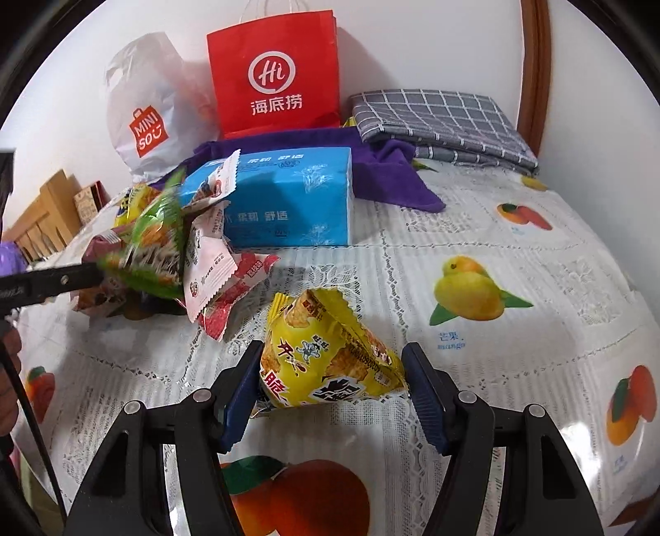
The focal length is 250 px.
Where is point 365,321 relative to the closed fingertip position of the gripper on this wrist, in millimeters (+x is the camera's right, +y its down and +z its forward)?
(16, -13, 14)

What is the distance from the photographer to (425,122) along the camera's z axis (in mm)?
348

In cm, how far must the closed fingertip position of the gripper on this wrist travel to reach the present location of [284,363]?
4.8

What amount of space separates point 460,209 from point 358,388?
8.77 inches

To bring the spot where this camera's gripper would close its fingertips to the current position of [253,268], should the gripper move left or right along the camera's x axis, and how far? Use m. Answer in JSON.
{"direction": "left", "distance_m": 0.050}

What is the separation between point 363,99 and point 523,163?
1.086 feet

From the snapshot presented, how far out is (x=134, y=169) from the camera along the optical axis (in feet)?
1.27

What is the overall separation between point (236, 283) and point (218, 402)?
8.6 cm

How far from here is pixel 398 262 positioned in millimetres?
181

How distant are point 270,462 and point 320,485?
0.97 inches

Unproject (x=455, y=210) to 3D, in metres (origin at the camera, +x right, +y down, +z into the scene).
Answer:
(0.124, -0.073, 0.235)

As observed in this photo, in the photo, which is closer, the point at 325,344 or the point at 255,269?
the point at 325,344

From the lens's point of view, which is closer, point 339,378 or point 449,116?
point 339,378

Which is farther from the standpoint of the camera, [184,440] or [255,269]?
[255,269]

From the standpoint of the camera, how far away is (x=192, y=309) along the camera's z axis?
137 millimetres

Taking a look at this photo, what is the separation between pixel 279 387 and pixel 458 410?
0.06 meters

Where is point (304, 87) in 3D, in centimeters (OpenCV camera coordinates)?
(-5.2, -32.9, 33.9)

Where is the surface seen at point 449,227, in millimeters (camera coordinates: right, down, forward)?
(104, -48, 212)

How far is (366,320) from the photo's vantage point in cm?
14.4

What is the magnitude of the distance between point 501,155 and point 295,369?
0.44 metres

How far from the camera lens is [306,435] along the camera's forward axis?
10.0 cm

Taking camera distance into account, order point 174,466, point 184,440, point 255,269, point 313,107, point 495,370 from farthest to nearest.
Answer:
point 313,107
point 255,269
point 495,370
point 174,466
point 184,440

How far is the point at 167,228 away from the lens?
5.09 inches

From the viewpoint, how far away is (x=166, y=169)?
0.41 meters

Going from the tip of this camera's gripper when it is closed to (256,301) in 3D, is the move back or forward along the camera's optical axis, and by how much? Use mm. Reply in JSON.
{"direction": "forward", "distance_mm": 31}

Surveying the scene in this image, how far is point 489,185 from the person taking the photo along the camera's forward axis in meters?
0.29

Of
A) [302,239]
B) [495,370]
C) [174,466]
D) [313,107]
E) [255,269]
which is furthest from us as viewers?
[313,107]
